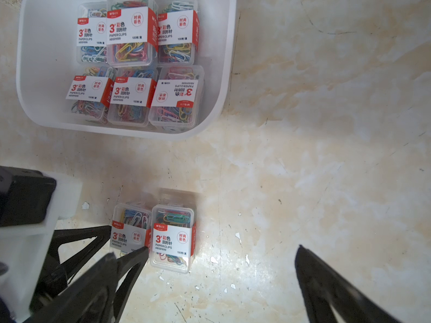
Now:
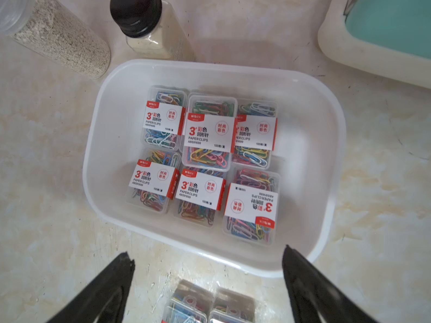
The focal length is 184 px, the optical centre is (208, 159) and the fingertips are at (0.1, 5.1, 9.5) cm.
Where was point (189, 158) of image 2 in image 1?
[115, 59]
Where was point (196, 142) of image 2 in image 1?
[116, 39]
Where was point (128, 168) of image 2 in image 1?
[66, 86]
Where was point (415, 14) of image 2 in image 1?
out of view
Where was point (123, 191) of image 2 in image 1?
[62, 107]
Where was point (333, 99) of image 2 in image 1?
out of view
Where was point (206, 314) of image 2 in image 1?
[151, 209]
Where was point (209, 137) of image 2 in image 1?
[127, 30]
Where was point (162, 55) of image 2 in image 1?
out of view
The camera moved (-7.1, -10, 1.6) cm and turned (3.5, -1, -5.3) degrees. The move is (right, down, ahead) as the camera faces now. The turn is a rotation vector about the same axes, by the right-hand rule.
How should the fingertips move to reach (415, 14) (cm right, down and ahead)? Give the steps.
Match in image 1: out of view, so can't triangulate
Depth ≈ 13.6 cm
Right of the camera ≈ 15.5 cm
Down from the camera ≈ -10.0 cm
From the fingertips = (right, down, depth) − fingertips = (15.5, -10.0, 13.6) − (0.1, 5.1, 9.5) = (15.4, -15.1, 4.1) cm
Between the fingers? no
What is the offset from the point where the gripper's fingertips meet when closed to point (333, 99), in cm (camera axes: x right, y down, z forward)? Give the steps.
Match in image 1: out of view, so can't triangulate
Depth ≈ 15.1 cm
Right of the camera ≈ 10.4 cm
Down from the camera ≈ -4.6 cm
From the fingertips = (right, down, depth) − fingertips = (10.4, -4.6, 15.1) − (0.1, 5.1, 9.5) = (10.3, -9.7, 5.6) cm
Between the fingers? no
